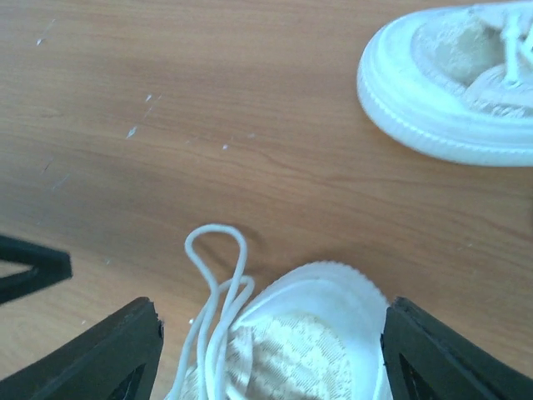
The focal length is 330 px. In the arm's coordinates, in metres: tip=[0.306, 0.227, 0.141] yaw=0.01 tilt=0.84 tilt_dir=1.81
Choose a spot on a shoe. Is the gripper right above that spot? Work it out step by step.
Shoe: pixel (445, 74)
Where the gripper would land: (310, 319)
Gap right in the picture ≈ 0.087 m
Gap up in the picture ≈ 0.140 m
Picture right, in the arm's axes = (cos(yaw), sin(yaw)) = (cos(0.01), sin(0.01)) = (1.000, 0.010)
Picture up, in the arm's axes = (-sin(yaw), cos(yaw)) = (-0.010, 1.000)
Move = gap right · picture right + gap up · picture up = 0.087 · (1.000, 0.010) + 0.140 · (-0.010, 1.000) = (0.086, 0.141) m
Target = tip + move = (0.306, 0.227) + (0.086, 0.141) = (0.392, 0.368) m
Length of the move = √(0.086² + 0.141²) = 0.165 m
Lined up (within 0.02 m)? 0.165 ≥ 0.02, so no
